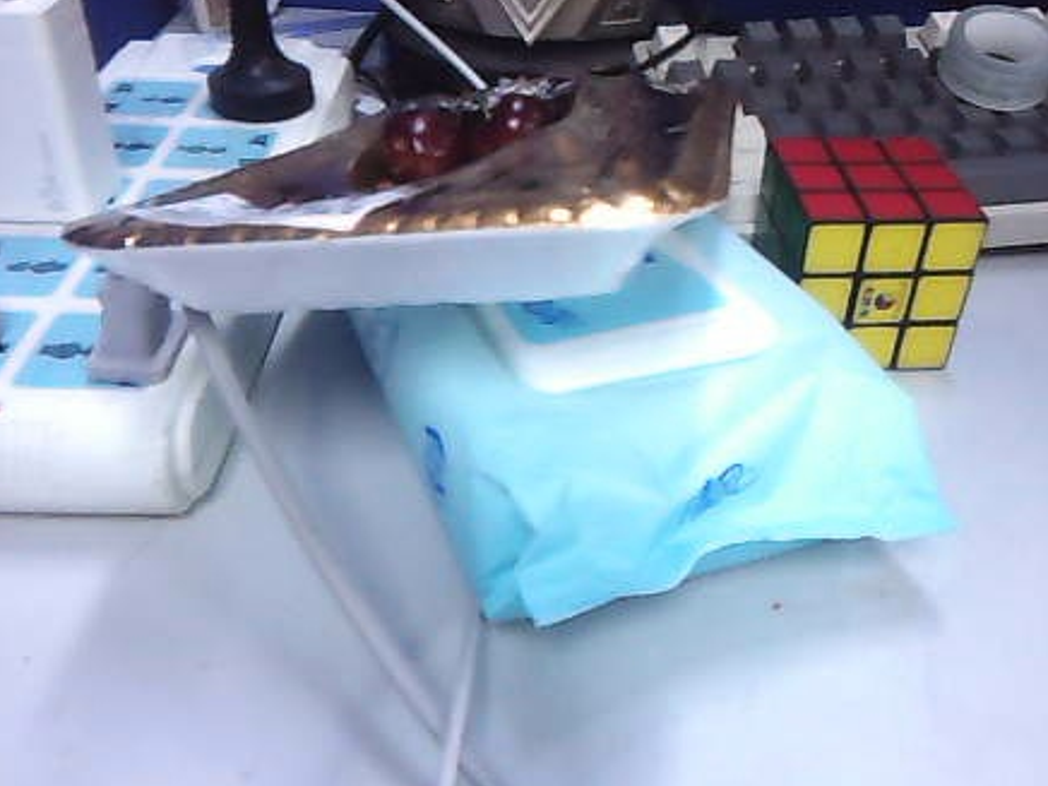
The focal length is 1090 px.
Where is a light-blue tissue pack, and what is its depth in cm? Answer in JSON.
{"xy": [587, 498], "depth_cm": 24.5}
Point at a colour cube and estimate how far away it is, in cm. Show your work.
Position in the image: (871, 224)
Opposite edges: (758, 236), (973, 260)
Span in the image = √((973 − 758)² + (260 − 236)²) = 216 px
Actual span ≈ 6.9 cm
Distance = focal length × actual span ÷ span in the image = 1090 × 6.9 ÷ 216 = 34.8 cm
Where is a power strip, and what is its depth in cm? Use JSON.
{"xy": [18, 433], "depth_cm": 27.1}
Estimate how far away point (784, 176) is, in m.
0.342
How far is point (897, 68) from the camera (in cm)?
45.3
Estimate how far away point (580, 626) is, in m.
0.266
